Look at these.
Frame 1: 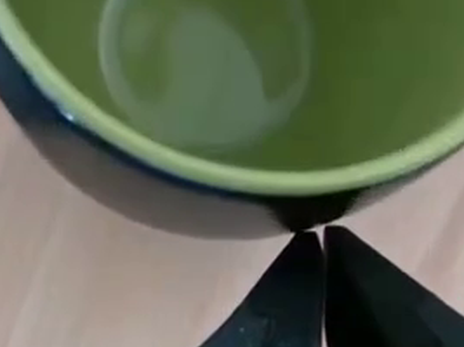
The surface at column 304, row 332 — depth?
About 6.5 centimetres

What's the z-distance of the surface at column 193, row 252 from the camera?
About 31.9 centimetres

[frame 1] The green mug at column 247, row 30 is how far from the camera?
About 15.8 centimetres

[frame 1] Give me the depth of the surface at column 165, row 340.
About 31.7 centimetres

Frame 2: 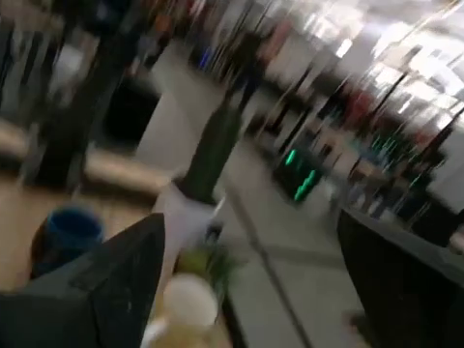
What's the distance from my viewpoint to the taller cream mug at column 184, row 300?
About 44.8 centimetres

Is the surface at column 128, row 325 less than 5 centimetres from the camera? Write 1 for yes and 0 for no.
0

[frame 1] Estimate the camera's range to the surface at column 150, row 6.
About 15.7 centimetres

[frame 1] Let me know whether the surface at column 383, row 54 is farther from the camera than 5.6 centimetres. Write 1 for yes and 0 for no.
1

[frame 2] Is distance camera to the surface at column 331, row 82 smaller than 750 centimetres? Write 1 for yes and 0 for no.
1

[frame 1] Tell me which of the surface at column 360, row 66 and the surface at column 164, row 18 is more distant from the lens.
The surface at column 164, row 18

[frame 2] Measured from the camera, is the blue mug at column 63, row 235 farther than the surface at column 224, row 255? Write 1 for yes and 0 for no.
0

